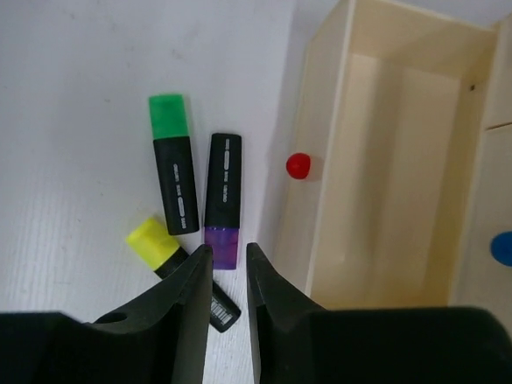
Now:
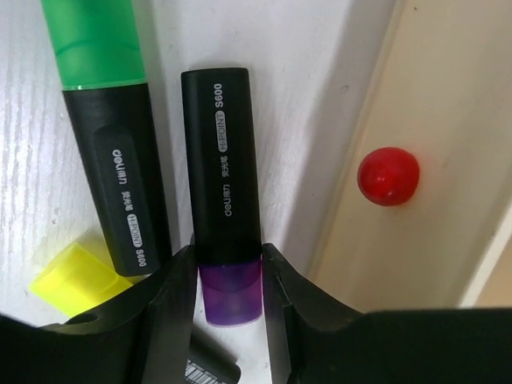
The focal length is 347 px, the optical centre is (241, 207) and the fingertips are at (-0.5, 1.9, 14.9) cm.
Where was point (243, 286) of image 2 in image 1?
[231, 243]
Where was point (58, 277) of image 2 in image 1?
[138, 233]
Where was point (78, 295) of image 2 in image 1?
[148, 243]
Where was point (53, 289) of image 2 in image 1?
[136, 240]
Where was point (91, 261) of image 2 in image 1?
[156, 226]
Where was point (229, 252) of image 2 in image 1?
[224, 221]
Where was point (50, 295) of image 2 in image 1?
[133, 243]
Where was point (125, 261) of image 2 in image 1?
[174, 225]
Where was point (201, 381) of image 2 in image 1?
[216, 312]
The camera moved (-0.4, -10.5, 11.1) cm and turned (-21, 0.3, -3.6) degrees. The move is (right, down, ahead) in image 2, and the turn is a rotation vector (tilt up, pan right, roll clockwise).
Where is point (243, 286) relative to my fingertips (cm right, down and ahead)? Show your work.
Match in image 1: (231, 243)
Lens distortion: small
Corrected for the turn = (231, 243) rotated by (21, -0.3, 3.6) degrees = (231, 113)
Shift in y = 113 − 286 = -173 px
Pixels from centre = 113 − 207 = -94 px
Depth = (focal length × move down − pixels from centre × move ahead) ÷ shift = (347 × (-10.5) − (-94) × 11.1) ÷ (-173) = (-3643.5 − (-1043.4)) ÷ (-173) = -2600.1 ÷ (-173) = 15.0 cm
Right of the camera = (x − centre x) × depth ÷ focal length = (243 − 241) × 15.0 ÷ 347 = 0.1 cm
Down from the camera = (y − centre y) × depth ÷ focal length = (286 − 207) × 15.0 ÷ 347 = 3.4 cm
From the fingertips = (right, down, depth) − fingertips = (0.1, 3.4, 15.0) − (-0.5, 1.9, 14.9) = (0.6, 1.5, 0.1) cm
Between the fingers? maybe
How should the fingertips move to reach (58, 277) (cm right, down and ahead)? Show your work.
Match in image 1: (138, 233)
Lens distortion: small
Corrected for the turn = (138, 233) rotated by (21, -0.3, 3.6) degrees = (134, 96)
Shift in y = 96 − 277 = -181 px
Pixels from centre = 96 − 207 = -111 px
Depth = (focal length × move down − pixels from centre × move ahead) ÷ shift = (347 × (-10.5) − (-111) × 11.1) ÷ (-181) = (-3643.5 − (-1232.1)) ÷ (-181) = -2411.4 ÷ (-181) = 13.3 cm
Right of the camera = (x − centre x) × depth ÷ focal length = (58 − 241) × 13.3 ÷ 347 = -7.0 cm
Down from the camera = (y − centre y) × depth ÷ focal length = (277 − 207) × 13.3 ÷ 347 = 2.7 cm
From the fingertips = (right, down, depth) − fingertips = (-7.0, 2.7, 13.3) − (-0.5, 1.9, 14.9) = (-6.5, 0.8, -1.6) cm
Between the fingers? no
